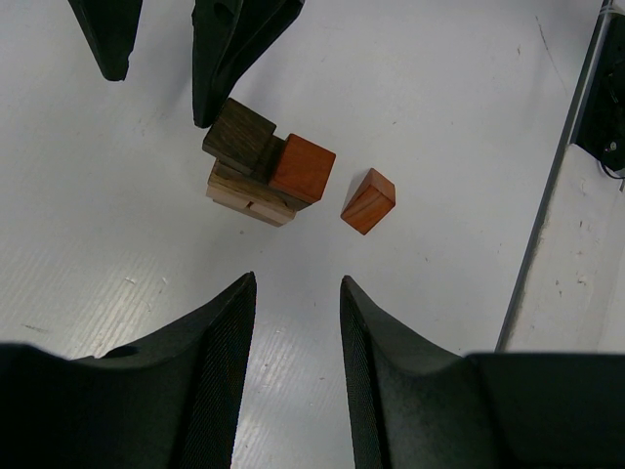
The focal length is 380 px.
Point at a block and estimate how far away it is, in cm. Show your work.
Location: (372, 200)
Edges: (355, 228), (387, 180)
Apparent size = sqrt((387 - 355)^2 + (228 - 180)^2) = 58 px
Real size: about 5.4 cm
Depth = focal length * real size / apparent size = 380 * 5.4 / 58 = 35.4 cm
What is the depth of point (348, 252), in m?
0.346
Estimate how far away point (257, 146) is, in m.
0.207
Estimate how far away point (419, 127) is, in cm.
38.1
